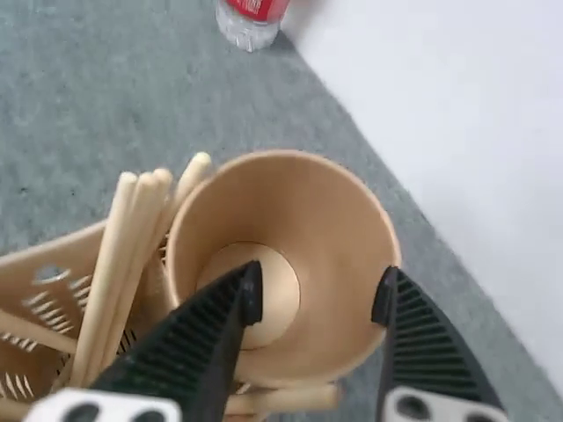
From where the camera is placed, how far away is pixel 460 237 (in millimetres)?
368

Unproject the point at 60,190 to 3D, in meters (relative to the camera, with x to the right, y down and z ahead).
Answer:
(-0.158, -0.012, 0.291)

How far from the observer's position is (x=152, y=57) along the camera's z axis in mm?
360

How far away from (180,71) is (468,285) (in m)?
0.329

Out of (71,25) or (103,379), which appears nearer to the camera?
(103,379)

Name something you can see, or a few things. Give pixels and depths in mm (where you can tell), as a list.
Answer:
- brown paper cup [290,256]
- bottle [251,17]: 363 mm
- basket [35,309]

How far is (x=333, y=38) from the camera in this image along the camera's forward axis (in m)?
0.369

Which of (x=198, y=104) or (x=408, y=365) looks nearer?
(x=408, y=365)

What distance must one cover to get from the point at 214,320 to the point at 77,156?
251 millimetres

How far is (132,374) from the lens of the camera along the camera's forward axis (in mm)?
84

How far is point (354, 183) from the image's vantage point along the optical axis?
0.181 meters

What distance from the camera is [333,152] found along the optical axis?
0.385m

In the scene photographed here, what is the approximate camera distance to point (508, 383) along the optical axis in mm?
346

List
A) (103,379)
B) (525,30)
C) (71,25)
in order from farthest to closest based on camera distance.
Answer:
(71,25) > (525,30) > (103,379)

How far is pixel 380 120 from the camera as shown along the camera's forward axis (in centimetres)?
37.3

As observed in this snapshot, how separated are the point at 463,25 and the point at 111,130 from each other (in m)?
0.274

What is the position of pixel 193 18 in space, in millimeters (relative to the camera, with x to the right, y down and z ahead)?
(-82, -185, 392)

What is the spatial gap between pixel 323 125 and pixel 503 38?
0.549ft
